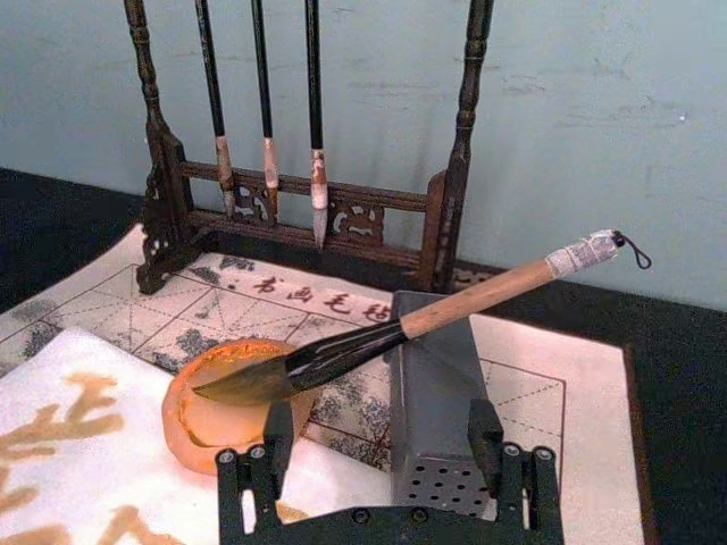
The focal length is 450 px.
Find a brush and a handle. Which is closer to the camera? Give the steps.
Brush: pixel (319, 362), depth: about 25.2 cm
Handle: pixel (596, 249), depth: about 21.0 cm
Compare the depths: 21.0 < 25.2
Answer: handle
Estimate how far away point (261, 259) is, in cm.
44.9
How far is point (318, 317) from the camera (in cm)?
37.2
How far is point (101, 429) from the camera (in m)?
0.274
